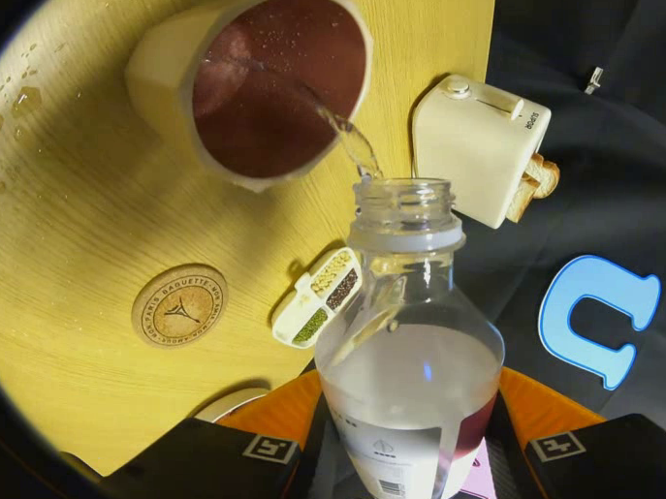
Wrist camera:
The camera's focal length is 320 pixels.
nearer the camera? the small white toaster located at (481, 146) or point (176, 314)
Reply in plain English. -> Of point (176, 314) and the small white toaster located at (481, 146), the one nearer the lens is point (176, 314).
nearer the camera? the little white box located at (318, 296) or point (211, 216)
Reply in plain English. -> Of point (211, 216) and the little white box located at (318, 296), the one nearer the lens is point (211, 216).
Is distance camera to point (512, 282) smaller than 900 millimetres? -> Yes
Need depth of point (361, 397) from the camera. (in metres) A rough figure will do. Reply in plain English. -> From where the picture was taken, point (361, 397) is about 0.09 metres away.
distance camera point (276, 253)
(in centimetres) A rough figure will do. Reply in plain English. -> Point (276, 253) lies at roughly 33 centimetres from the camera.
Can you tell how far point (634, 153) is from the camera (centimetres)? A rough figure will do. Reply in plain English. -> Looking through the camera, point (634, 153) is about 56 centimetres away.
